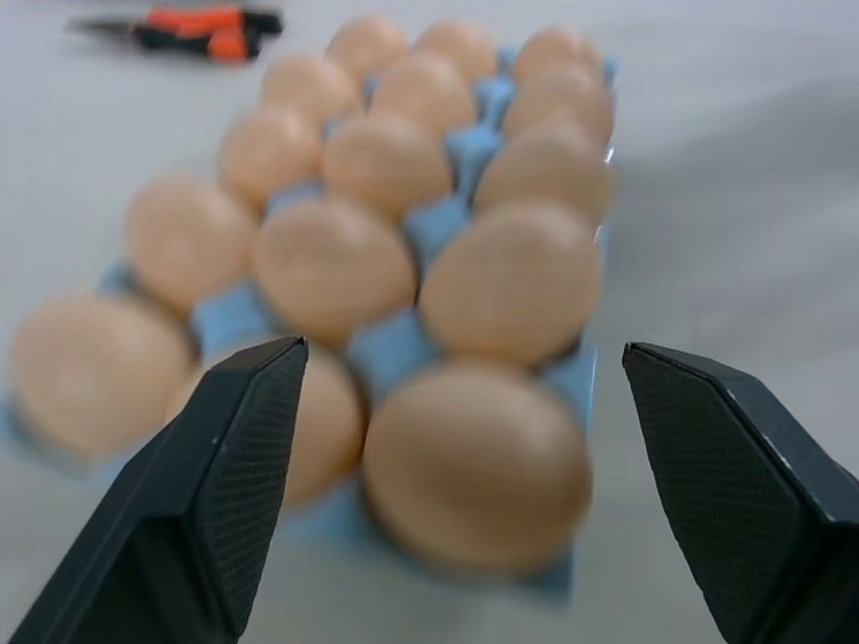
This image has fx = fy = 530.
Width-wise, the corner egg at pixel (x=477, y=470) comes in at 4.2cm.
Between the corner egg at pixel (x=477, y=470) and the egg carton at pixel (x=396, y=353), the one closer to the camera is the corner egg.
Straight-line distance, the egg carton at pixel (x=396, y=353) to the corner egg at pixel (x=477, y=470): 4.2cm.
